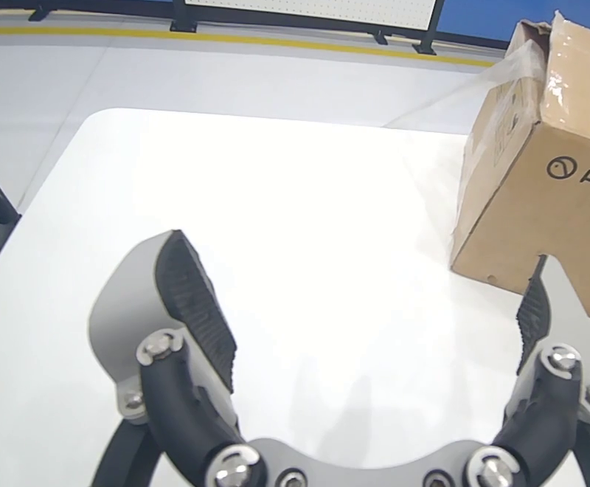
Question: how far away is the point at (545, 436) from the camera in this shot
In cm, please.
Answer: 5.7 cm.

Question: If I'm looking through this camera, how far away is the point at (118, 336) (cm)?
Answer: 8.7 cm.

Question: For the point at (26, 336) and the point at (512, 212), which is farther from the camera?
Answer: The point at (26, 336).

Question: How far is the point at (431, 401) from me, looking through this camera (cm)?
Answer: 24.0 cm.

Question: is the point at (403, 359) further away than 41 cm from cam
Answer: No.

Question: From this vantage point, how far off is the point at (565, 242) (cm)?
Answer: 23.6 cm.

